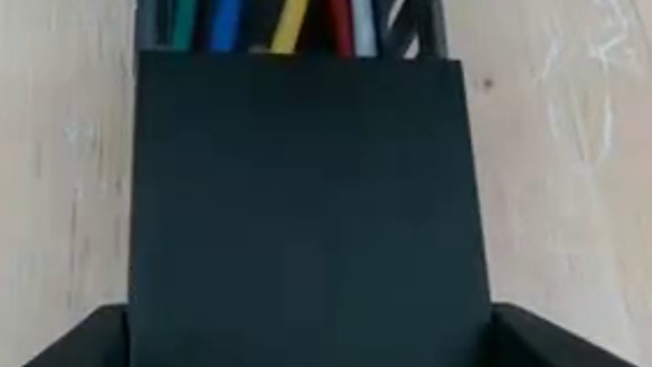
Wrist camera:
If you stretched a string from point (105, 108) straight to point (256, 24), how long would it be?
Just about 4.6 cm.
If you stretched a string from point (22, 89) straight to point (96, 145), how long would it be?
Just about 2.0 cm.
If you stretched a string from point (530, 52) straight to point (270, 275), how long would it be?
Just about 10.6 cm.
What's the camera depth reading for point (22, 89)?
Point (22, 89) sits about 15.4 cm away.
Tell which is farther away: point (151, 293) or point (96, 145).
Point (96, 145), I'd say.
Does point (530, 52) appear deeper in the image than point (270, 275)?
Yes.
